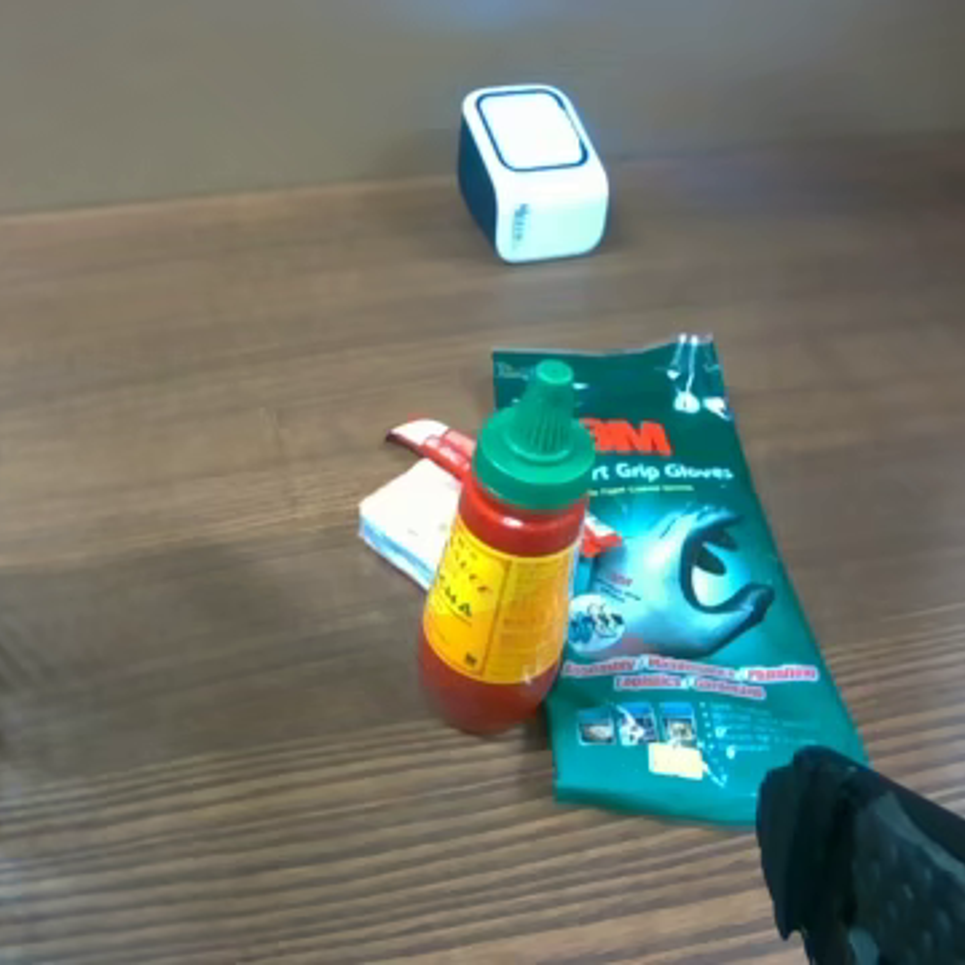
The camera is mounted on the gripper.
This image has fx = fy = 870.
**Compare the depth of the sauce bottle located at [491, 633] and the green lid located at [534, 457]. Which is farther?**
sauce bottle

